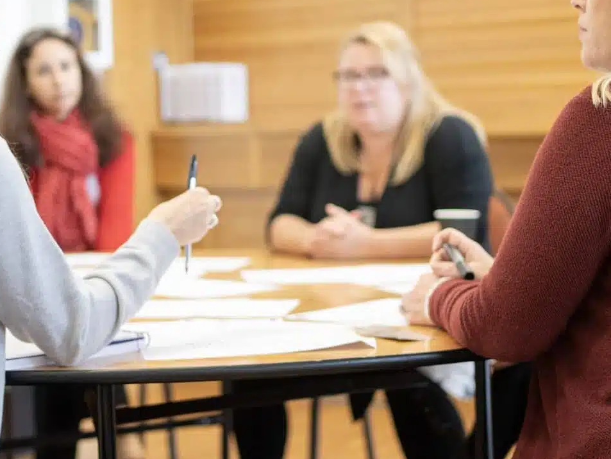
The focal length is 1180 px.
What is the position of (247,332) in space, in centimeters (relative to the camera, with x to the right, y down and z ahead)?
(-8, 14, 161)

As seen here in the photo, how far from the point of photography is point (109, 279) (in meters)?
1.44

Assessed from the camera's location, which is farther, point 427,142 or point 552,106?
point 552,106

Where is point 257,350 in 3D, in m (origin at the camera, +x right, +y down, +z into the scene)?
(-0.06, 0.15, 1.48)

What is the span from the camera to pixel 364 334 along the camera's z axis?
159 cm

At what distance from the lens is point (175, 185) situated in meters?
4.90

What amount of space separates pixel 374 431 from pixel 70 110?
1.48 m

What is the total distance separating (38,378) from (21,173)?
0.88 ft

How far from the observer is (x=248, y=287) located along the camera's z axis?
209 cm

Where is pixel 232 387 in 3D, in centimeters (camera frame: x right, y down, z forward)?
(-16, 34, 251)

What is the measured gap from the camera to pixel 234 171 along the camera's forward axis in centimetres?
465

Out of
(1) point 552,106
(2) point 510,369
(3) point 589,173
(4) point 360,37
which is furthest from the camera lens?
(1) point 552,106

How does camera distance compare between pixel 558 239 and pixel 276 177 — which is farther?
pixel 276 177

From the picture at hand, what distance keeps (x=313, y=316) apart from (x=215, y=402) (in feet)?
0.81

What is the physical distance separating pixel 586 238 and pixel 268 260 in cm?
133

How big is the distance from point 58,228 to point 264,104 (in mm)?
1926

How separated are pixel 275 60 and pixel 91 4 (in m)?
0.80

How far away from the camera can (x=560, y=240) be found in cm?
130

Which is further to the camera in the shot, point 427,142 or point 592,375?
point 427,142

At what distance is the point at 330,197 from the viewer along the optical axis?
2854 millimetres

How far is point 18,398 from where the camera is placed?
319cm

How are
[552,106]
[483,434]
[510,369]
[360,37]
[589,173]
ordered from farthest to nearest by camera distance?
[552,106]
[360,37]
[510,369]
[483,434]
[589,173]

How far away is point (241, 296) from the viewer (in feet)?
6.46
